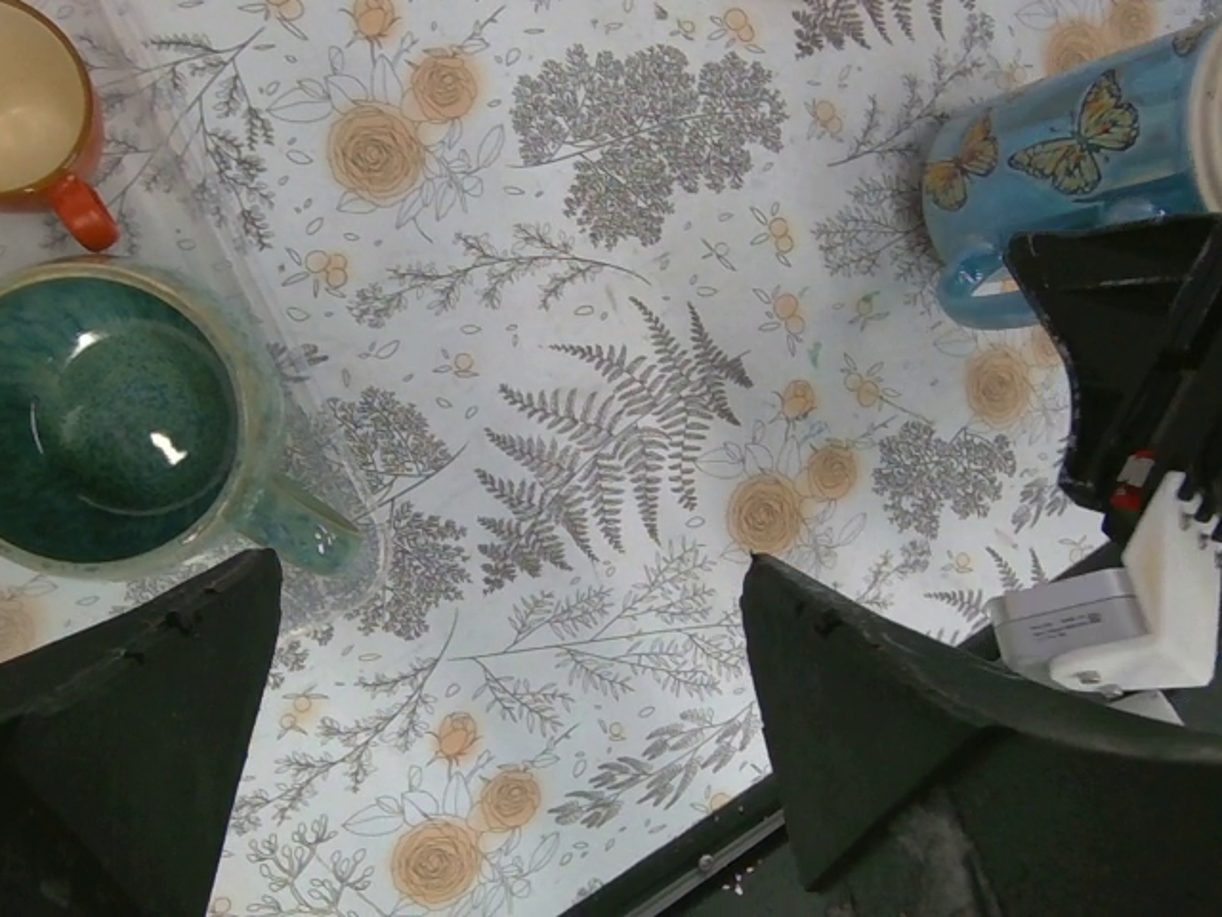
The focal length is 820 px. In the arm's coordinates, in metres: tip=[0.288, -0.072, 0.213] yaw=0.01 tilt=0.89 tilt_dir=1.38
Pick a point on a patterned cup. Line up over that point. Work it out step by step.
Patterned cup: at (94, 396)
Where the gripper would land: (397, 509)
Gap right in the picture ≈ -0.114 m
Gap up in the picture ≈ 0.044 m
Picture right, in the arm's axes = (cos(yaw), sin(yaw)) = (cos(0.01), sin(0.01)) = (1.000, 0.010)
Picture up, in the arm's axes = (-sin(yaw), cos(yaw)) = (-0.010, 1.000)
Move = gap right × picture right + gap up × picture up = -0.114 × (1.000, 0.010) + 0.044 × (-0.010, 1.000) = (-0.114, 0.043) m
Target = tip + move = (0.288, -0.072) + (-0.114, 0.043) = (0.174, -0.029) m
Length of the move = √((-0.114)² + 0.043²) = 0.122 m
Lined up before moving (within 0.02 m)? 0.122 ≥ 0.02, so no
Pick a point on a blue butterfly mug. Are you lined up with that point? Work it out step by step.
Blue butterfly mug: at (1169, 132)
Where the gripper would land: (397, 509)
Gap right in the picture ≈ 0.261 m
Gap up in the picture ≈ 0.137 m
Picture right, in the arm's axes = (cos(yaw), sin(yaw)) = (cos(0.01), sin(0.01)) = (1.000, 0.010)
Picture up, in the arm's axes = (-sin(yaw), cos(yaw)) = (-0.010, 1.000)
Move = gap right × picture right + gap up × picture up = 0.261 × (1.000, 0.010) + 0.137 × (-0.010, 1.000) = (0.260, 0.140) m
Target = tip + move = (0.288, -0.072) + (0.260, 0.140) = (0.548, 0.068) m
Length of the move = √(0.260² + 0.140²) = 0.295 m
Lined up (within 0.02 m)? 0.295 ≥ 0.02, so no
